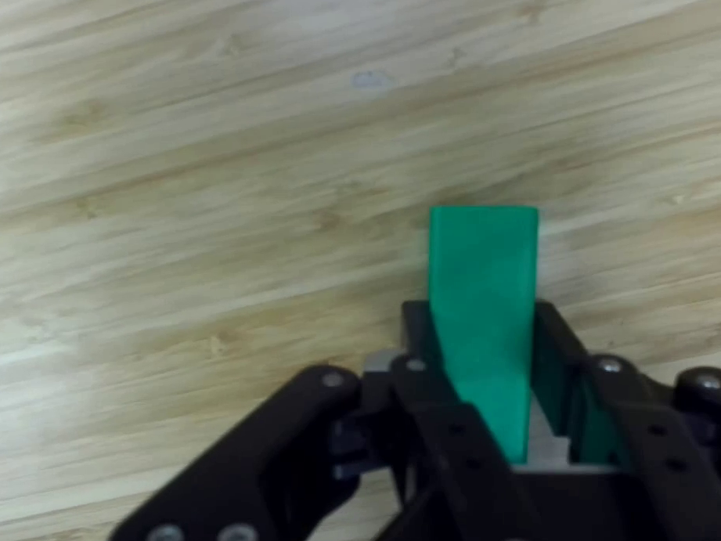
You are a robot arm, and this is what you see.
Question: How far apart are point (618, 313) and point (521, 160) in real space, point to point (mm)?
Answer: 54

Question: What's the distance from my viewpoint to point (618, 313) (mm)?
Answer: 169

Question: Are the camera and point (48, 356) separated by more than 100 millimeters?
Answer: Yes

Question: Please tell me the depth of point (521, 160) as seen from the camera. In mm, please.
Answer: 166

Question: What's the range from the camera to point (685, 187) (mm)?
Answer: 163

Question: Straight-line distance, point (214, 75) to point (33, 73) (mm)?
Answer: 55

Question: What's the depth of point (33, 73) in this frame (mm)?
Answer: 174

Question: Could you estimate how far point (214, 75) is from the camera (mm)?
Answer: 170

